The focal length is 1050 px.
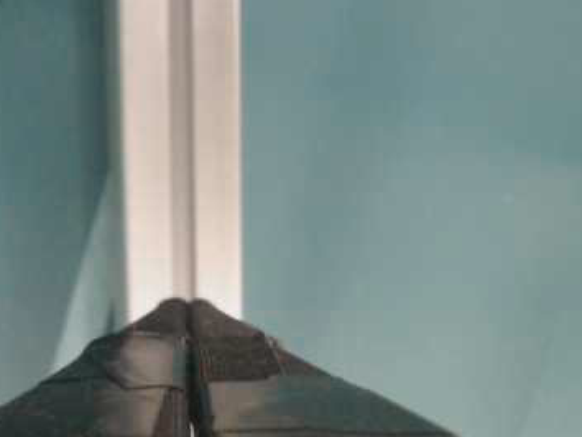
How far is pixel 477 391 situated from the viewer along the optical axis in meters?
0.356

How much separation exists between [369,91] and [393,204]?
3.7 centimetres

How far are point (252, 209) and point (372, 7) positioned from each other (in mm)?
74

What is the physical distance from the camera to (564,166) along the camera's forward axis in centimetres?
35.5

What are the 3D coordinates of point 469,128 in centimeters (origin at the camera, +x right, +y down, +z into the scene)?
(5.7, -2.9, 34.7)

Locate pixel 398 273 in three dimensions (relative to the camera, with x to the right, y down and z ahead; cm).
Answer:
(3.5, 1.8, 34.6)

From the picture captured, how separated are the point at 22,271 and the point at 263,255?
0.077 meters

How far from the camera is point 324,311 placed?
0.343 metres

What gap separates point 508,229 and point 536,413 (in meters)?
0.065

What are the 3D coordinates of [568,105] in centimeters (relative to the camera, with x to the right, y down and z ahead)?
(9.0, -3.7, 35.2)

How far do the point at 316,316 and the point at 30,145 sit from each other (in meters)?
0.107

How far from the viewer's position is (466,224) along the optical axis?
1.148ft

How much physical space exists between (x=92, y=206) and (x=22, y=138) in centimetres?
3.0

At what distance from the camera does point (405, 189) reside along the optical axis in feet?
1.129

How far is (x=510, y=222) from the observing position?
0.353m

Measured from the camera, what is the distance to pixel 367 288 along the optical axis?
345 millimetres

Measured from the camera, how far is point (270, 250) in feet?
1.109

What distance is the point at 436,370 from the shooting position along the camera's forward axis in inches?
13.87
